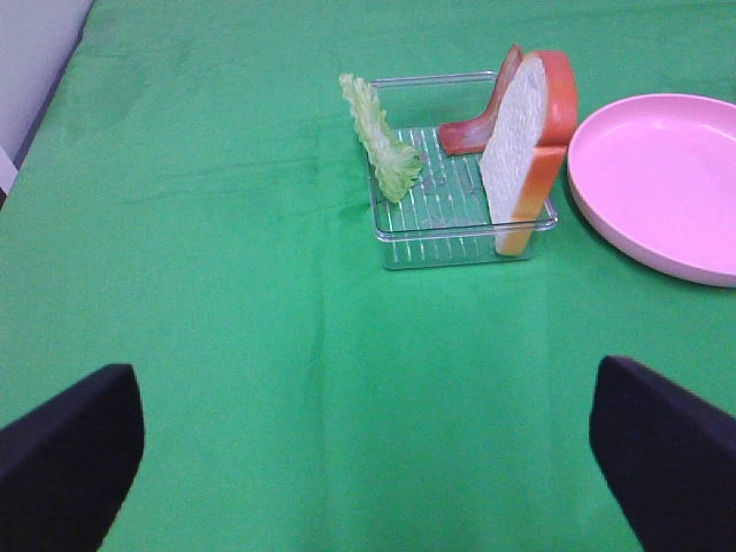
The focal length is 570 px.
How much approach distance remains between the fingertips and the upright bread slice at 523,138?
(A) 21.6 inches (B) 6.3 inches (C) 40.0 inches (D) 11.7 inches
(D)
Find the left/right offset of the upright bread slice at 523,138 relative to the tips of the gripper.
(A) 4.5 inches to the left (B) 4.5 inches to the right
(B)
